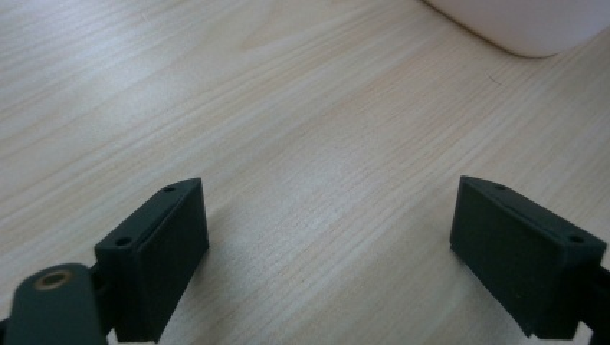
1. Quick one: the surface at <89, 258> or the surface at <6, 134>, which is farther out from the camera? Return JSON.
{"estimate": "surface at <6, 134>"}
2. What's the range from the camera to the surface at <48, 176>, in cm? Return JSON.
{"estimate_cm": 11.5}
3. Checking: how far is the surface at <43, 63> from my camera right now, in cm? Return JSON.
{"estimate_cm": 14.3}
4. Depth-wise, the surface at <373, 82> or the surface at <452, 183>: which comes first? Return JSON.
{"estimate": "surface at <452, 183>"}
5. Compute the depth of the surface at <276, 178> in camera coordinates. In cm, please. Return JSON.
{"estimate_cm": 11.7}
